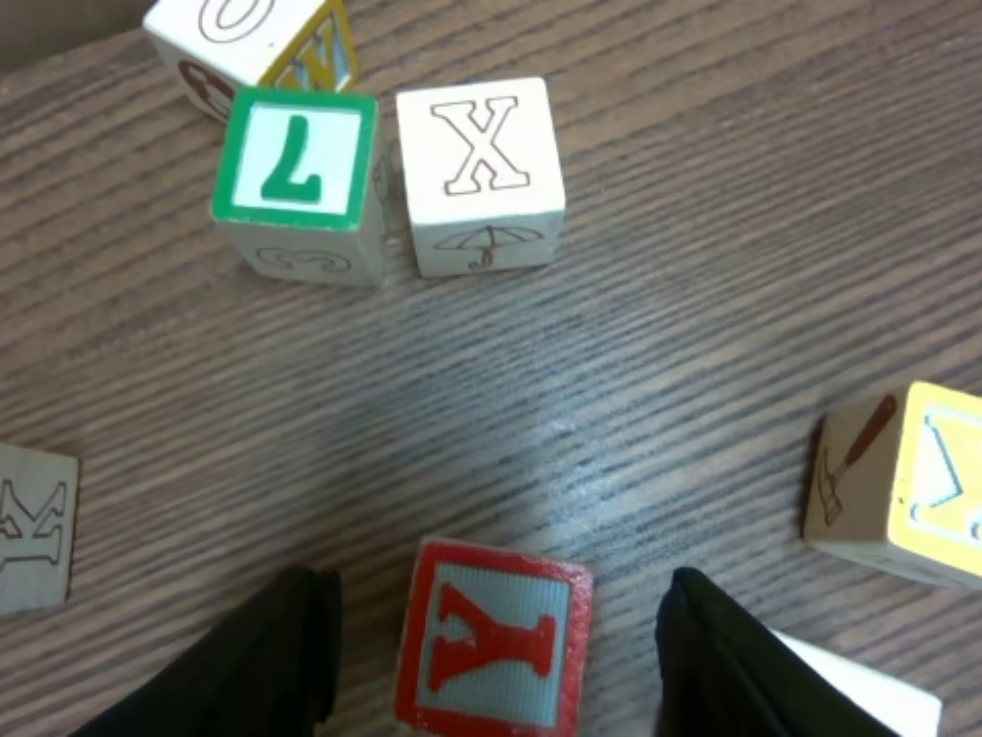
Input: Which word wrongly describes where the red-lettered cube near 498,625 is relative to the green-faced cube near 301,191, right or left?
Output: Left
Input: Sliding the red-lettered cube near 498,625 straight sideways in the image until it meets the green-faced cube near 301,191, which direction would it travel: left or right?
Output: Left
